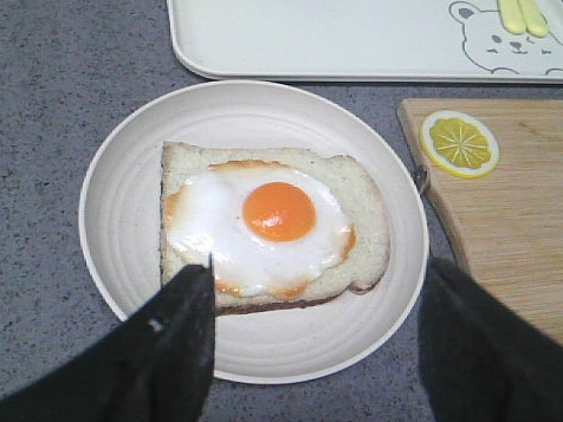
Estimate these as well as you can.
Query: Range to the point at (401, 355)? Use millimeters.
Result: It's about 331 millimeters away.
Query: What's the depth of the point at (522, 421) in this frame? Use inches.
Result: I'd estimate 3.0 inches.
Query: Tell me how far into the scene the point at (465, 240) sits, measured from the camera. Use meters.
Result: 0.363 meters or so.
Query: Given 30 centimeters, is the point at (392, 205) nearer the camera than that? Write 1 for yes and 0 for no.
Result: 0
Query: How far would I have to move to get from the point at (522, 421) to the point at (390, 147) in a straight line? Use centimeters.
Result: 34.8 centimeters or so.
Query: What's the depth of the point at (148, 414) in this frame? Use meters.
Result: 0.085 meters, roughly.
